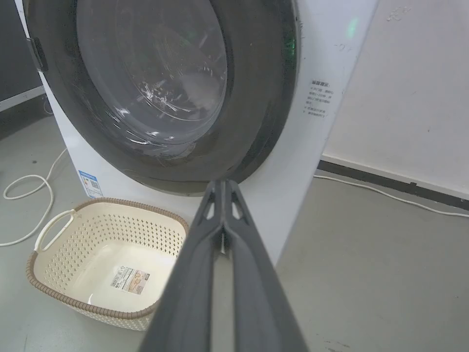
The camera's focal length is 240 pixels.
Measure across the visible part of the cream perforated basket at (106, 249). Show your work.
Actual size ≈ 25.7 cm
Edges: (80, 312), (127, 201)
Size in pixels = sqrt((127 - 80)^2 + (312 - 201)^2) = 121 px
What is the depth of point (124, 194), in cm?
65.1
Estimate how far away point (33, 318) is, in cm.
51.1
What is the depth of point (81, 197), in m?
0.797
